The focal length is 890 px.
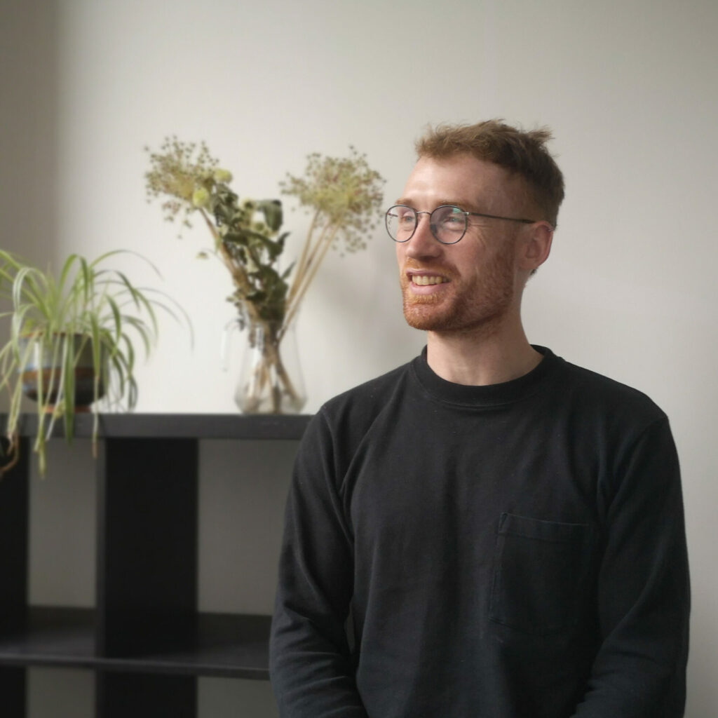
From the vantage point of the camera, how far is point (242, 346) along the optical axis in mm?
2145

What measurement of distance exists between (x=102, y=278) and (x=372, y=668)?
1.23 metres

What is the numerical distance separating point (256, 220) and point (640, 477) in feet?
3.51

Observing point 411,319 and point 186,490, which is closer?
point 411,319

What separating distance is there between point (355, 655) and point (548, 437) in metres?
0.48

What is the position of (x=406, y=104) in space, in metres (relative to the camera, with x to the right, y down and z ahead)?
(0.11, -0.59, 2.05)

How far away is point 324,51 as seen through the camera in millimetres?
2100

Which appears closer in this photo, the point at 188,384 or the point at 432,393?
the point at 432,393

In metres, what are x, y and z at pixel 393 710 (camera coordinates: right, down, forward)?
(0.05, 0.54, 1.36)

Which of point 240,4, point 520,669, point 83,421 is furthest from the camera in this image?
point 240,4

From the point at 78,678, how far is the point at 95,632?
0.40 meters

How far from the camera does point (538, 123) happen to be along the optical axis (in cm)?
198

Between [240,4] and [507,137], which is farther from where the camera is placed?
[240,4]

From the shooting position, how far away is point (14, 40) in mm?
2230

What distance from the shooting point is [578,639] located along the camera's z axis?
4.42 feet

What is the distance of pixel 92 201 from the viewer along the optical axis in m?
2.21

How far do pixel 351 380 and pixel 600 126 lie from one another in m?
0.80

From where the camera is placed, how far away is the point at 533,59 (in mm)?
1996

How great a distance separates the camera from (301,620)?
143cm

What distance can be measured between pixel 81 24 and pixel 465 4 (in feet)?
3.12

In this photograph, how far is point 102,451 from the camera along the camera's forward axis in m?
1.83

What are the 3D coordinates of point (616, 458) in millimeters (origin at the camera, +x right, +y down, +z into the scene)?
(390, 151, 1346)

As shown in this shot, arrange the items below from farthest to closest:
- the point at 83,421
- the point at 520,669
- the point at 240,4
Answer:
1. the point at 240,4
2. the point at 83,421
3. the point at 520,669
